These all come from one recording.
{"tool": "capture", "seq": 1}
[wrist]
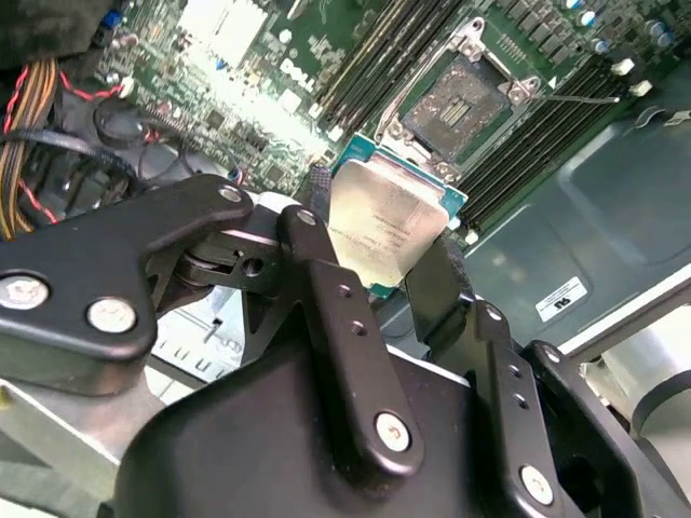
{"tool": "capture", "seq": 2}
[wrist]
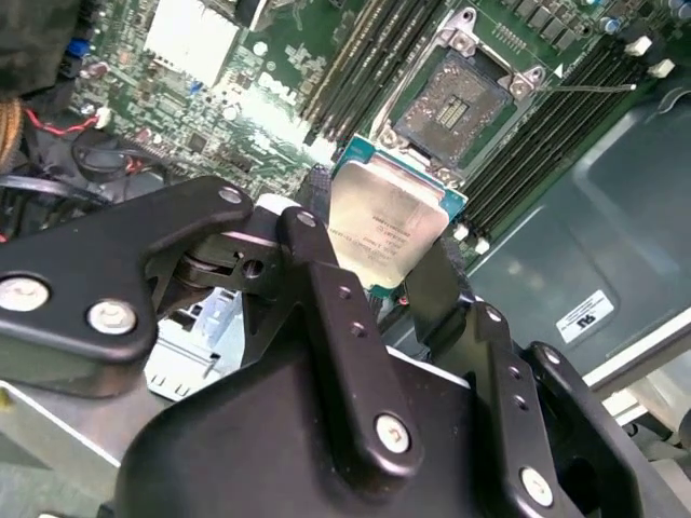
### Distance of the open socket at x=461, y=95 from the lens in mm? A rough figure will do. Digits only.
266

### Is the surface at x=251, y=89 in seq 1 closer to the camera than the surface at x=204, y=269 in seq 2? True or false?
false

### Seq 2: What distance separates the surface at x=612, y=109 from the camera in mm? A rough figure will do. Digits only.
265

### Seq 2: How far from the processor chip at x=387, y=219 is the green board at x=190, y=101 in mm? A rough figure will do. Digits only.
199

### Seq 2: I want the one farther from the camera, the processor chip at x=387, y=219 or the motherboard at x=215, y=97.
motherboard

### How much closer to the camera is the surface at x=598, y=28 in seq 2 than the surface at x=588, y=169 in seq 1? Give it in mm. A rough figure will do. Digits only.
58

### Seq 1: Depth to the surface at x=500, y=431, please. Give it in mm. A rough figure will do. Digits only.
74

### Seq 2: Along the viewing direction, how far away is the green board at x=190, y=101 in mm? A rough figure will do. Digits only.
281

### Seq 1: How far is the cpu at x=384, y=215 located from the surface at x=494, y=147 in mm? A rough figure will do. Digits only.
205

